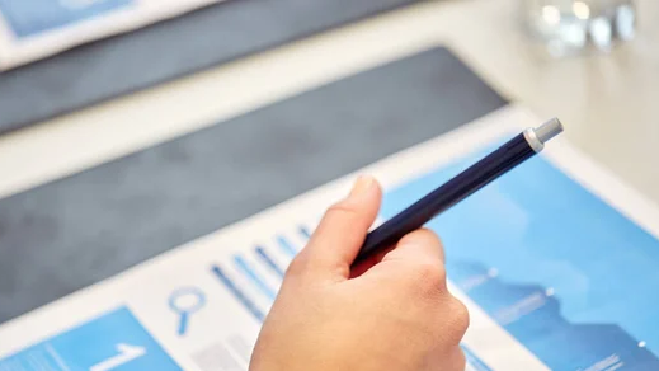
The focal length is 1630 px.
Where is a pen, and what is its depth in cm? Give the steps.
Position in the image: (460, 187)
Edge pixels: (353, 263), (559, 121)
Apparent size = sqrt((559 - 353)^2 + (263 - 121)^2) = 250 px
Real size: about 8.5 cm
Distance from the camera = focal length * real size / apparent size = 1630 * 8.5 / 250 = 55.4 cm
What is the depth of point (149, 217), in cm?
65.0
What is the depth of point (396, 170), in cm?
65.7
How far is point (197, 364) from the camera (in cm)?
58.7
